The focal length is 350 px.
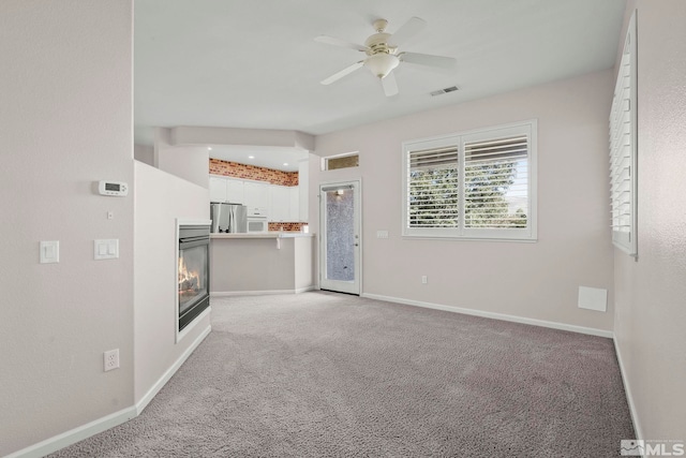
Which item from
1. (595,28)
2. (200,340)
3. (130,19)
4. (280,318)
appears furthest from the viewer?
(280,318)

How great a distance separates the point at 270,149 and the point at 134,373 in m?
4.54

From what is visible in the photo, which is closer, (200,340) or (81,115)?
(81,115)

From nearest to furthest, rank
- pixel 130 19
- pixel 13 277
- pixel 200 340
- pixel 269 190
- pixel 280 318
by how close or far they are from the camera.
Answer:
pixel 13 277 → pixel 130 19 → pixel 200 340 → pixel 280 318 → pixel 269 190

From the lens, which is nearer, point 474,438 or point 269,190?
point 474,438

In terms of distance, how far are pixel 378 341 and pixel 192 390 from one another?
5.90 ft

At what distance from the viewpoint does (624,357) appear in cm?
267

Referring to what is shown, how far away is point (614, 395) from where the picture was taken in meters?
2.42

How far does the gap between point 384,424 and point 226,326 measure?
2.63 meters

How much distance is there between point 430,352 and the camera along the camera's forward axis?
3.28 meters

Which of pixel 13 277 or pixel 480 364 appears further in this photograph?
pixel 480 364

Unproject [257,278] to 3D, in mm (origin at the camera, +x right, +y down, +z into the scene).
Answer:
(-1482, 857, 6145)

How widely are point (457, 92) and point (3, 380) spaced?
4715 millimetres

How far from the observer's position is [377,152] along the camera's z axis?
562 centimetres

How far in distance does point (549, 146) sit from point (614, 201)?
111cm

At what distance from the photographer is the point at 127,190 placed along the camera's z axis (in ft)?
7.05

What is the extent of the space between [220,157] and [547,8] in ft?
22.3

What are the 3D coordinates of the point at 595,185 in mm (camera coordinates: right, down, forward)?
(2689, -468, 3764)

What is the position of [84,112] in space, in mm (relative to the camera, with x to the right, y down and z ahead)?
(-1454, -656, 1984)

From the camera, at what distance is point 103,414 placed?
207 cm

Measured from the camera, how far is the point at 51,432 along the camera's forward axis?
1875 millimetres

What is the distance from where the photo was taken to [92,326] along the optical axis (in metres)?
2.03

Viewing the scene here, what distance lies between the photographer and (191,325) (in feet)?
10.9
